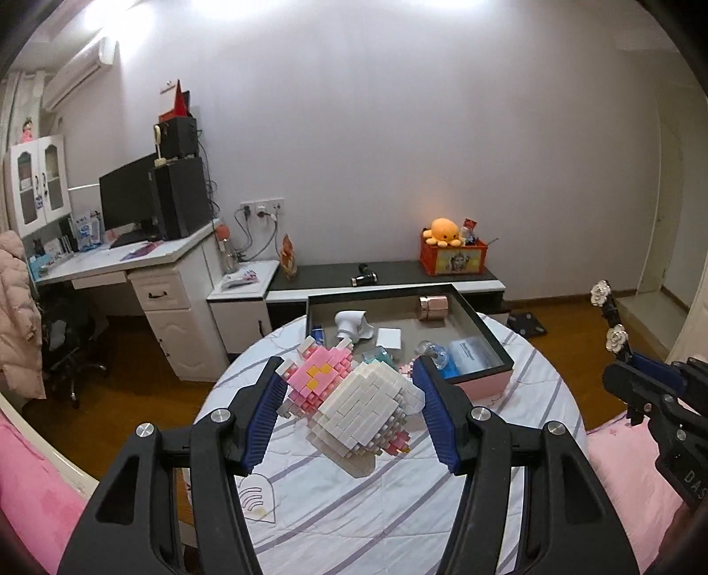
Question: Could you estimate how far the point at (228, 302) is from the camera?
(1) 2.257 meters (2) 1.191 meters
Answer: (2)

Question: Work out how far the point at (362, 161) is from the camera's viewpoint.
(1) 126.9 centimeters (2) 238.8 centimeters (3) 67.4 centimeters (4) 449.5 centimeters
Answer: (1)

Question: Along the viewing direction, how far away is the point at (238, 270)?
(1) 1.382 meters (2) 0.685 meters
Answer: (1)

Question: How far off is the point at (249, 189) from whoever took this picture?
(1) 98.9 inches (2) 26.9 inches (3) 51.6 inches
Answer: (3)

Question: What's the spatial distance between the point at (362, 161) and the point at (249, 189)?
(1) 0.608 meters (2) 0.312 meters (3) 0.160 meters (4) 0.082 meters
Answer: (1)

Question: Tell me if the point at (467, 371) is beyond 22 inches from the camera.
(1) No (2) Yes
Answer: (1)

